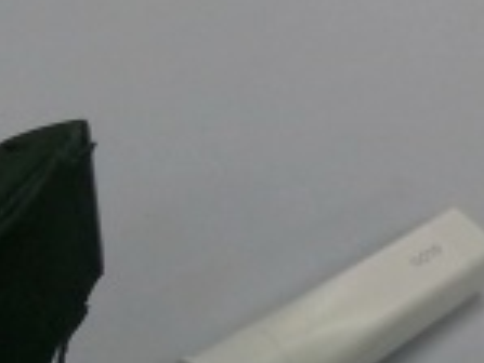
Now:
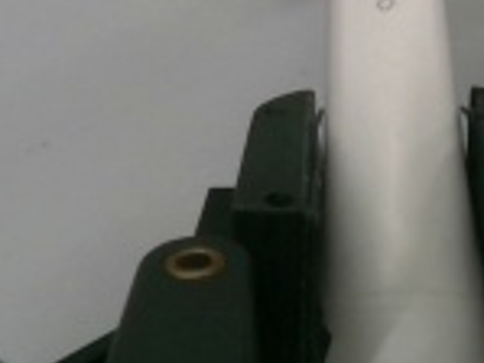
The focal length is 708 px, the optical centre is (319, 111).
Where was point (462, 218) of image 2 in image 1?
moved
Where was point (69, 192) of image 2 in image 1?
out of view
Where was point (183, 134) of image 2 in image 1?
out of view
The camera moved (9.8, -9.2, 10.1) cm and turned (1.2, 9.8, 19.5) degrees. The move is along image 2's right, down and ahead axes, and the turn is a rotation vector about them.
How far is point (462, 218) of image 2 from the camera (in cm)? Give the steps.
Match in image 1: it moved, so can't triangulate
Depth ≈ 8.4 cm
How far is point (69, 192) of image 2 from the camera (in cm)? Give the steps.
Match in image 1: out of view, so can't triangulate
Depth ≈ 24.5 cm
